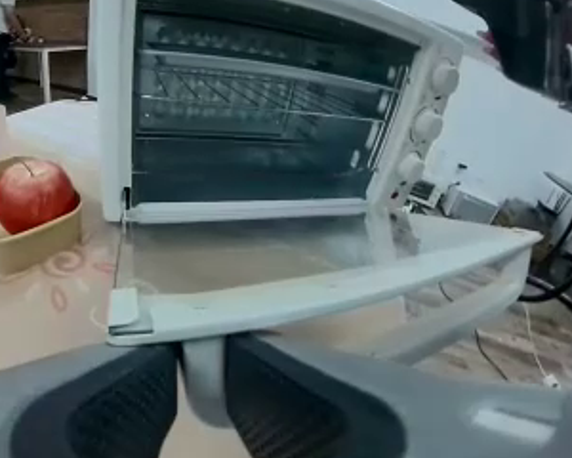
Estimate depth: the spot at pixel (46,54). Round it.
I'd estimate 2.0 m.
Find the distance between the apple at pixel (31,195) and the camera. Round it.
0.2 m.
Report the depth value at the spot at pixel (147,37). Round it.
Somewhere near 0.2 m.
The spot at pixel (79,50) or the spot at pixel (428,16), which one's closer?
The spot at pixel (428,16) is the nearer one.
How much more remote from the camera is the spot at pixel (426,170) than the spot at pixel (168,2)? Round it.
About 2.5 m further away.
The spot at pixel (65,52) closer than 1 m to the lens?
no
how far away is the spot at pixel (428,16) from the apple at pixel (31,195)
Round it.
roughly 2.9 m
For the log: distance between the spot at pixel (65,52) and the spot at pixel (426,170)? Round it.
It comes to 4.5 m.
